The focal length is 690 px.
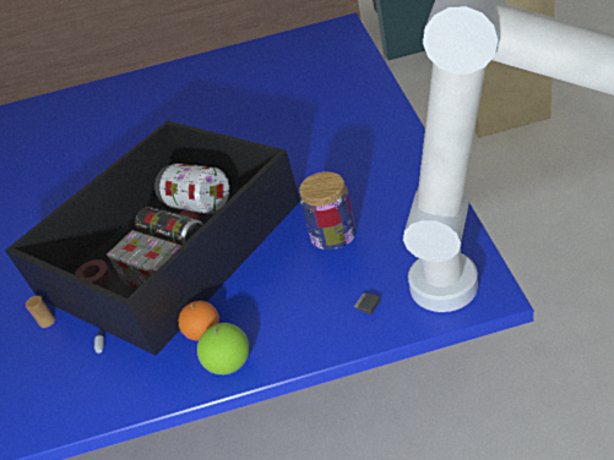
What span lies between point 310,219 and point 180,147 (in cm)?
39.5

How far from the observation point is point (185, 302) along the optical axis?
1.124 m

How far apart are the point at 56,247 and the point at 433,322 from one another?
67.7 centimetres

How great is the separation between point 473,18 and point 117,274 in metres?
0.804

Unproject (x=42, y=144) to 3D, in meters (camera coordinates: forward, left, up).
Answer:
(1.671, 0.620, 0.200)

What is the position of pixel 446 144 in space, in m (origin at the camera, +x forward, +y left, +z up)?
(0.855, -0.174, 0.106)

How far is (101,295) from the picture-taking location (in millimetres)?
1058

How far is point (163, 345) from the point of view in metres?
1.108

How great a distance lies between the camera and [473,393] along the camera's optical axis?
201.2 cm

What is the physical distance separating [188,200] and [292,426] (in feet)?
3.476

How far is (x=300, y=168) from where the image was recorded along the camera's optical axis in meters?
1.395

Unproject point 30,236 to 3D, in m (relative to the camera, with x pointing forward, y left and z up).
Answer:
(1.204, 0.468, -0.012)

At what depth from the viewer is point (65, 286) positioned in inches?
44.39

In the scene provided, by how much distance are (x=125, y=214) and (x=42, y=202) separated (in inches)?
9.50

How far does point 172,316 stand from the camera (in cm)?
110.6

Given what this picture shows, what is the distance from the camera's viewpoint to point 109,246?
1326 mm

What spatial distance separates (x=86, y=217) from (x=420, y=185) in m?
0.660

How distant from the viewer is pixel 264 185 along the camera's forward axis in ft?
3.974
